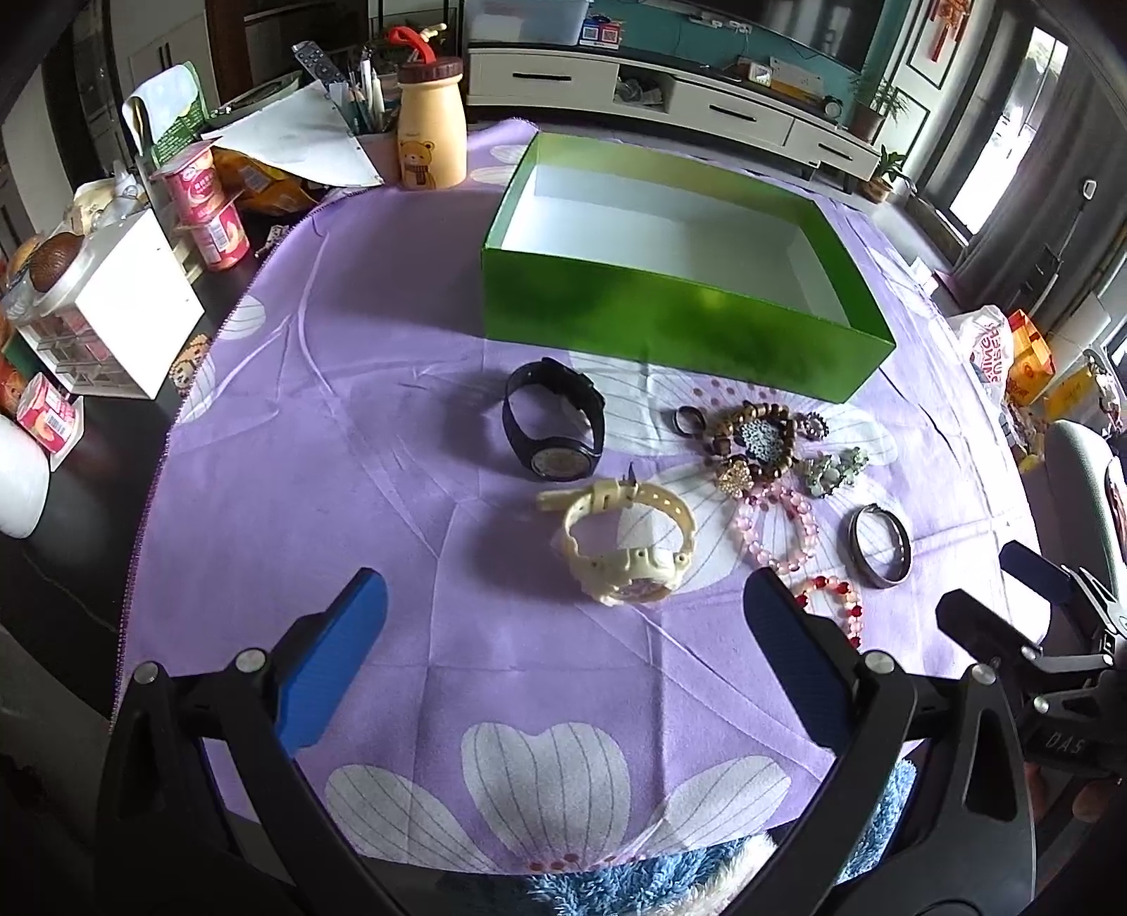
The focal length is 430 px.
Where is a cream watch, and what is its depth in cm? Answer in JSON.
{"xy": [632, 573], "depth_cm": 17.3}
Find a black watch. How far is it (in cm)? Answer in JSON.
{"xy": [561, 459], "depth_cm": 21.6}
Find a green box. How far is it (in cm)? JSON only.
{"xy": [616, 249], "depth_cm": 33.9}
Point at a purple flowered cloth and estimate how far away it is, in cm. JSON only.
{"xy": [518, 723], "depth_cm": 16.9}
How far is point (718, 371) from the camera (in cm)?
27.8
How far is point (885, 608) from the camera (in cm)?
21.1
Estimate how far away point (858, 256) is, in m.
0.430
